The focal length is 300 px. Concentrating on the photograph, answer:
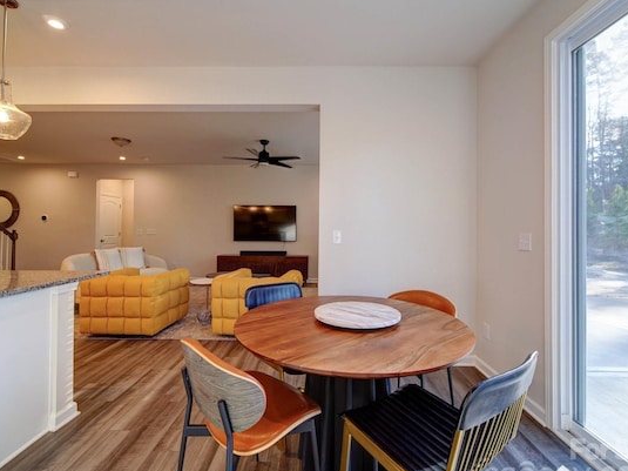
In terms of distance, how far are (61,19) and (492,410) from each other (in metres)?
3.26

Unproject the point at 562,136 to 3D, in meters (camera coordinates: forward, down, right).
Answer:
(1.75, -0.58, 1.47)

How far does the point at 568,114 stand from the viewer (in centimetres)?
173

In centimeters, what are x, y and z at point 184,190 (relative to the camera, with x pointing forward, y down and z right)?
(698, -105, -300)

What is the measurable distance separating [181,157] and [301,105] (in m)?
4.48

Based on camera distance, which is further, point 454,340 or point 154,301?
point 154,301

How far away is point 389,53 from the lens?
2.48m

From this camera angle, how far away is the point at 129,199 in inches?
284

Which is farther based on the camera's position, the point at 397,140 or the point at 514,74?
the point at 397,140

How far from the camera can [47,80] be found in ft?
8.93

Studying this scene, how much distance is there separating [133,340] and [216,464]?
236cm

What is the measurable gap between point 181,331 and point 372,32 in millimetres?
3673

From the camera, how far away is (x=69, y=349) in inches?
75.9

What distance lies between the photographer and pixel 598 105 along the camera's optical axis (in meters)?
1.60

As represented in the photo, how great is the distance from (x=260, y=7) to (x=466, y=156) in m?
2.05

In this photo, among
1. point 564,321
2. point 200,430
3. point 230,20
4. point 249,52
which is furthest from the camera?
point 249,52

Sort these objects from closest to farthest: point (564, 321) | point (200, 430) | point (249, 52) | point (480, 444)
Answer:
1. point (480, 444)
2. point (200, 430)
3. point (564, 321)
4. point (249, 52)

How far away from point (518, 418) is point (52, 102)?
13.1ft

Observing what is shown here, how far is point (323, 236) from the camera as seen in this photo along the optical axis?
2.74 m

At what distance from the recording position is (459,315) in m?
2.72

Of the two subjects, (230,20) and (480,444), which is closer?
(480,444)

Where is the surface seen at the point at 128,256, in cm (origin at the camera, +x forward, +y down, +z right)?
(538, 36, -330)

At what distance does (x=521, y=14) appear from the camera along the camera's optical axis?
199 centimetres
